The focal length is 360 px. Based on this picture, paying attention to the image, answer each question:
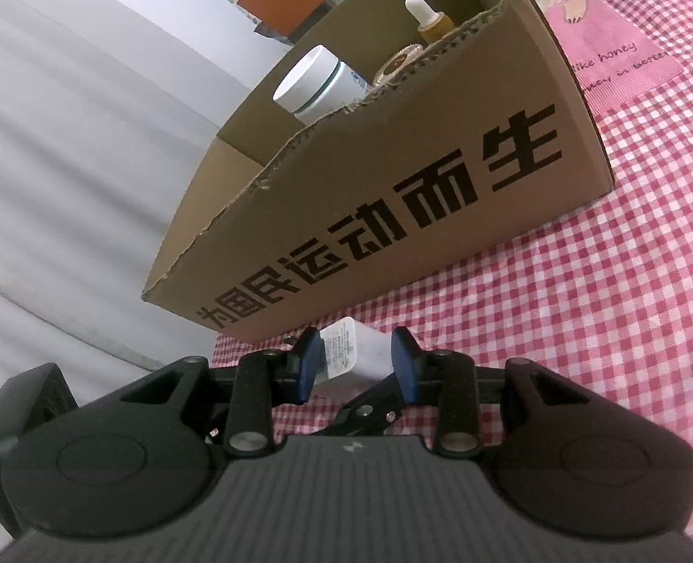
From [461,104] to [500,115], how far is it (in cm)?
1.6

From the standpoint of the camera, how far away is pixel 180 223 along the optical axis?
317 millimetres

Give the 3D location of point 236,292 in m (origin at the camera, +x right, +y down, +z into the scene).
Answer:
(-0.075, 0.008, 0.235)

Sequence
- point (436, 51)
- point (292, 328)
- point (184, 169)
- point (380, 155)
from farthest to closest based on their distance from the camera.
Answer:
1. point (184, 169)
2. point (292, 328)
3. point (380, 155)
4. point (436, 51)

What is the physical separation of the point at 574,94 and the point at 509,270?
90 millimetres

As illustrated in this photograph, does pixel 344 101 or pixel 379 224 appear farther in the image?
pixel 344 101

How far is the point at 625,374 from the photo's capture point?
9.5 cm

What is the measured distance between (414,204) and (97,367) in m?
1.170

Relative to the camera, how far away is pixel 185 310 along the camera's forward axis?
26.1 cm

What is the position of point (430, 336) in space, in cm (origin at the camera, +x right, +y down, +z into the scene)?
(4.4, 2.9, 18.3)

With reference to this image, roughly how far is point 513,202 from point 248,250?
13.9 centimetres

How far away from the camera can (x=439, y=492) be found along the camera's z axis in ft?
0.149

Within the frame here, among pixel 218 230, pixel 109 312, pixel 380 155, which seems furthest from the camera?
pixel 109 312

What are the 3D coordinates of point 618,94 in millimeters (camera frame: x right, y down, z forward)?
(159, -107, 141)

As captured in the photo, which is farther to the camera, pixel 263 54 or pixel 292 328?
pixel 263 54

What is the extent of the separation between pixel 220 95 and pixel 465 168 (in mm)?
1640

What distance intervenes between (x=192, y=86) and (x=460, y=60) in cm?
165.7

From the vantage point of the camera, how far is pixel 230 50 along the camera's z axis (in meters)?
1.426

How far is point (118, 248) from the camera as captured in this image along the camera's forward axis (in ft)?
3.455

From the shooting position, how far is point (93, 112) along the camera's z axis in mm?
1029

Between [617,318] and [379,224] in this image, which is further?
[379,224]

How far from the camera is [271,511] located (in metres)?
0.042

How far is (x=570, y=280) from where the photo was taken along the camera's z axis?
0.432ft
